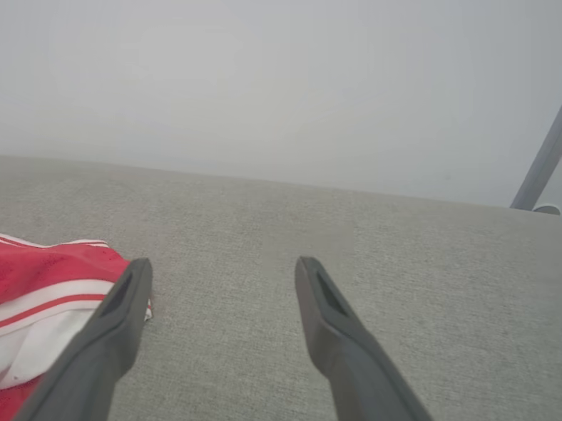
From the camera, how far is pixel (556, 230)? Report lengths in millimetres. 389 millimetres
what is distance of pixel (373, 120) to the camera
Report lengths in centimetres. 54.4 centimetres
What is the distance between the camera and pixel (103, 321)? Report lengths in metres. 0.076 metres
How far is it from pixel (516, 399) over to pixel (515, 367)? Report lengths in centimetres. 2.2 centimetres
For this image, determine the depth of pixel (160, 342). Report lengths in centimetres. 22.2 centimetres
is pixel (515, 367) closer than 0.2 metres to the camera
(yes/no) no
